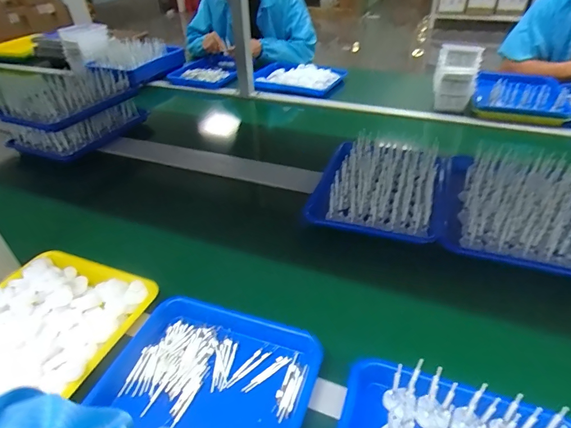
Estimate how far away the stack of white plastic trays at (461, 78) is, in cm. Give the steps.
Opposite edges: (463, 44), (447, 112)
Real span ~ 20.6 cm
Span in the image = sqrt((463 - 447)**2 + (112 - 44)**2) = 70 px
Focal length ~ 380 px
Distance from the camera = focal length * real span / span in the image = 380 * 20.6 / 70 = 111.8 cm
